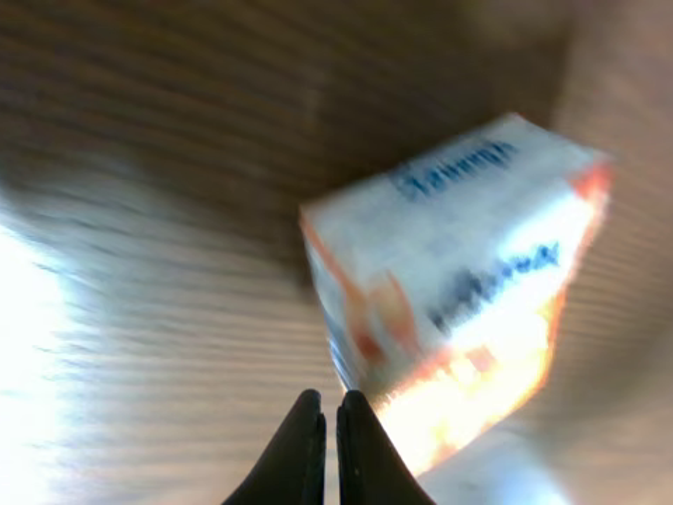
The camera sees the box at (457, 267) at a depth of 7.4cm.
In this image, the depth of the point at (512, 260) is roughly 7.6cm.
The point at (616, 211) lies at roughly 13.9cm from the camera.
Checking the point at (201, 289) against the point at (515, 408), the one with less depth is the point at (201, 289).
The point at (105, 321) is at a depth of 8.9cm.
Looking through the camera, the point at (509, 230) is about 7.6cm away.
